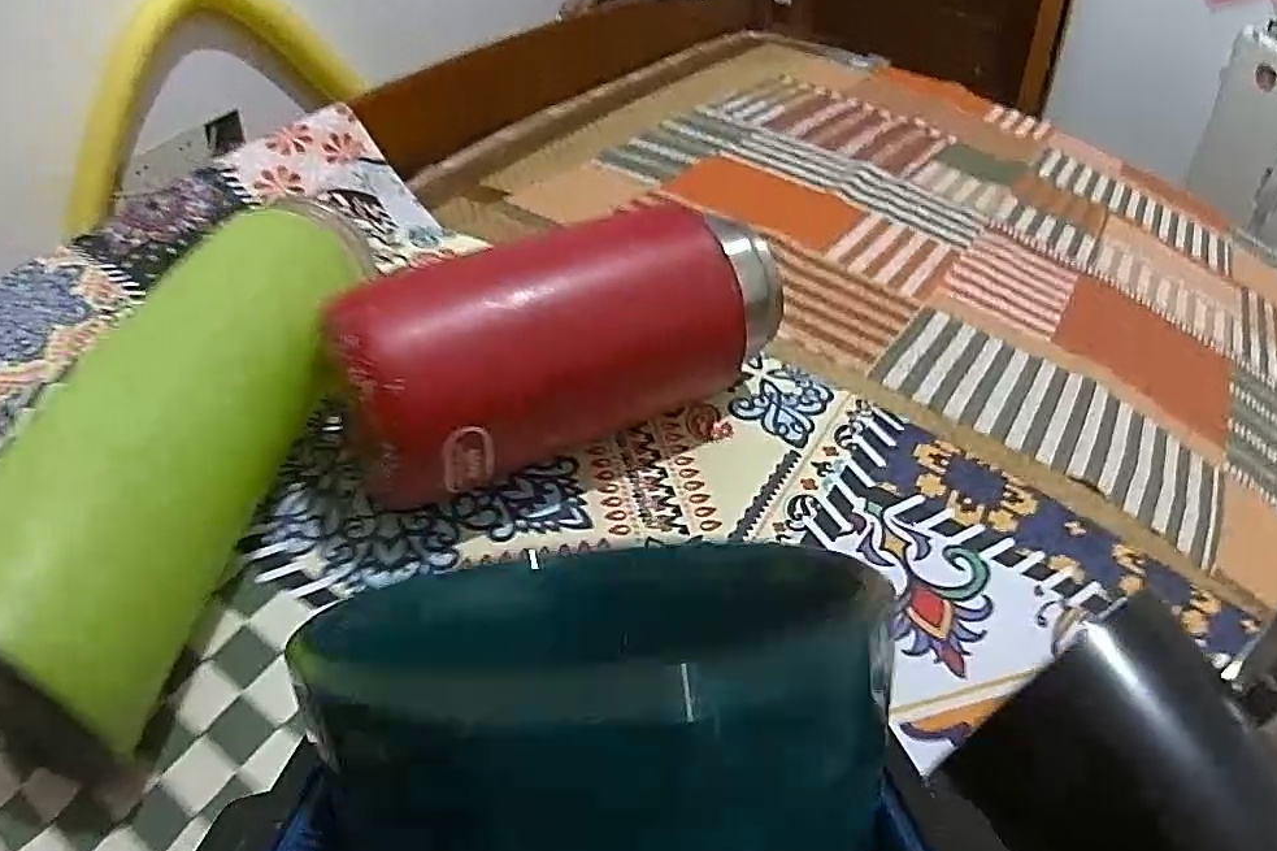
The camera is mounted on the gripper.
(1) If a banner gradually covered the image from the top down, which of the red bottle located at x=485, y=365 or the dark teal cup would be hidden first?
Solution: the red bottle
(2) With two side-by-side cameras at this spot, which would have the bigger pixel offset between views: the red bottle located at x=485, y=365 or the dark teal cup?
Solution: the dark teal cup
(3) Would a camera move just long enough to touch the dark teal cup be too short to touch the red bottle located at x=485, y=365?
Solution: yes
